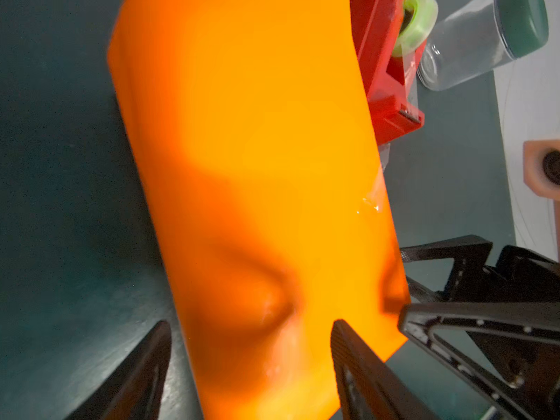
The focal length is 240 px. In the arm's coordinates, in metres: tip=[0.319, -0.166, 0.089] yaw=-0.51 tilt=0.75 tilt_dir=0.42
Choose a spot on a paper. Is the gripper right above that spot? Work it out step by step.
Paper: at (263, 145)
Spot straight below the gripper: (241, 334)
Gap right in the image ≈ 0.005 m
Gap up in the image ≈ 0.075 m
Image right, in the arm's axes = (cos(yaw), sin(yaw)) = (cos(-0.51), sin(-0.51)) = (0.873, -0.488)
Image up, in the arm's axes = (-sin(yaw), cos(yaw)) = (0.488, 0.873)
Move = gap right · image right + gap up · image up = 0.005 · (0.873, -0.488) + 0.075 · (0.488, 0.873) = (0.041, 0.063) m
Goal = tip + move = (0.319, -0.166) + (0.041, 0.063) = (0.360, -0.103) m
Length of the move = √(0.041² + 0.063²) = 0.075 m
Lined up (within 0.02 m)? 0.075 ≥ 0.02, so no
